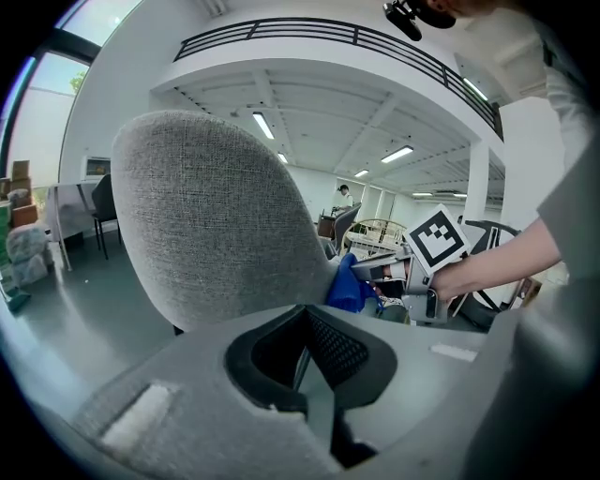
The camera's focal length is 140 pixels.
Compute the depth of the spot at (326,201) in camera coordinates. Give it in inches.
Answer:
Approximately 200.6 in.
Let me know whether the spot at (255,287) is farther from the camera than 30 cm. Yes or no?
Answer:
no
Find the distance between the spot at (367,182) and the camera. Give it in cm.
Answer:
Roughly 494.4 cm from the viewpoint.
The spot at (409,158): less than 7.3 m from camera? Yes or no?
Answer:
yes
